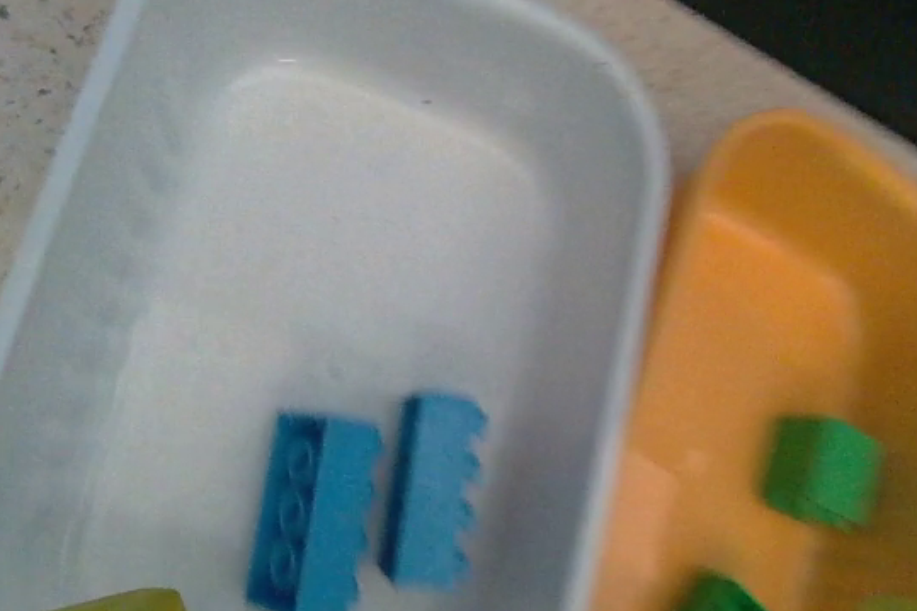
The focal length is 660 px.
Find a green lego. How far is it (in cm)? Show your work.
Location: (825, 462)
Edges: (772, 459), (875, 481)
Size in pixels = √((875 − 772)² + (481 − 459)²) = 105 px
Actual size ≈ 4.6 cm
Depth = focal length × actual size ÷ size in pixels = 660 × 4.6 ÷ 105 = 28.9 cm
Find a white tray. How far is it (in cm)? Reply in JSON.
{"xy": [334, 193], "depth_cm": 24.2}
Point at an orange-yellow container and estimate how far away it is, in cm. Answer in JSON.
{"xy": [822, 290], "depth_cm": 32.9}
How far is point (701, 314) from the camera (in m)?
0.301
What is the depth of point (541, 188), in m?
0.259
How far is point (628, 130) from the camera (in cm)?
22.3
